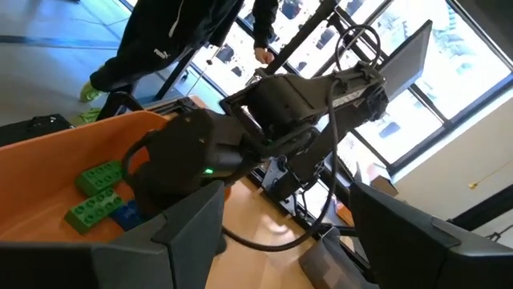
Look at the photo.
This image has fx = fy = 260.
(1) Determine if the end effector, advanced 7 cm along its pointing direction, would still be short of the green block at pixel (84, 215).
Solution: Yep
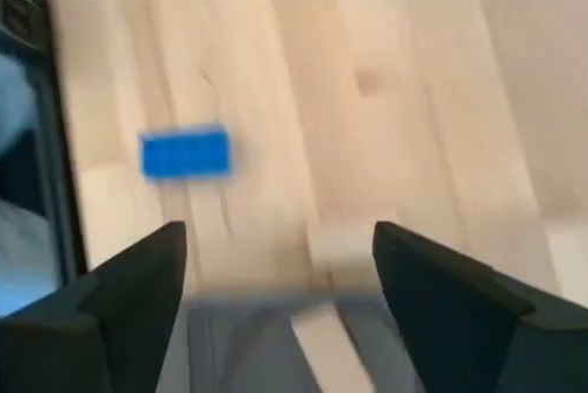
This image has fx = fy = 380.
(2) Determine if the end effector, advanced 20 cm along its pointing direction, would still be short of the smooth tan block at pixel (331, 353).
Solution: Nope
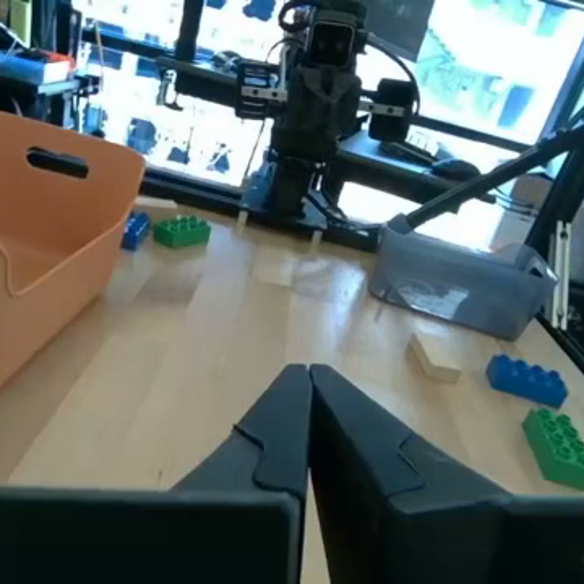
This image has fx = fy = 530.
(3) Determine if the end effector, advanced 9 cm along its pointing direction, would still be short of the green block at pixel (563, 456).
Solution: Yep
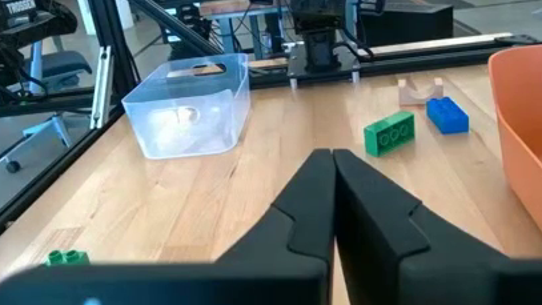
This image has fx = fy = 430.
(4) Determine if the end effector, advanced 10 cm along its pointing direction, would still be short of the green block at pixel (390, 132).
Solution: Yep
